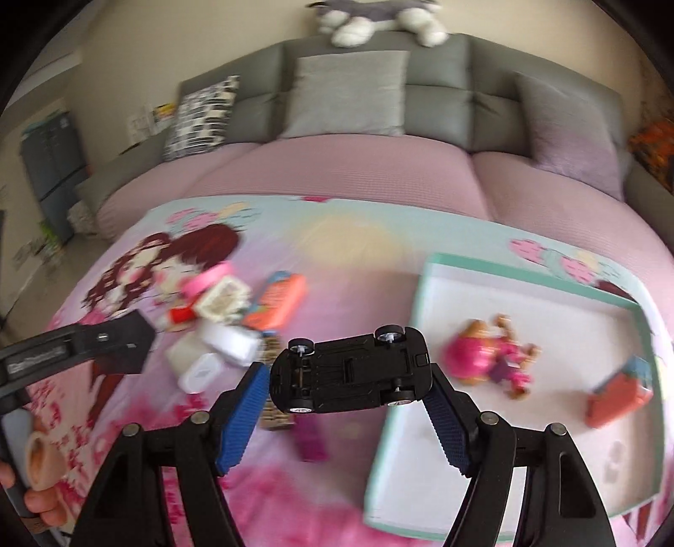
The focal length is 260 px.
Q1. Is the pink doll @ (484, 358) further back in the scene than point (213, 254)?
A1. no

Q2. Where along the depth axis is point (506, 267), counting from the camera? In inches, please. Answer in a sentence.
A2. From the viewpoint of this photo, point (506, 267) is 8.6 inches away.

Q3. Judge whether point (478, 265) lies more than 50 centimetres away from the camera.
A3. no

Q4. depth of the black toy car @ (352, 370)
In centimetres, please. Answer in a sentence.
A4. The black toy car @ (352, 370) appears at a camera distance of 10.6 centimetres.

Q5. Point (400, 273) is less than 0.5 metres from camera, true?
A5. yes

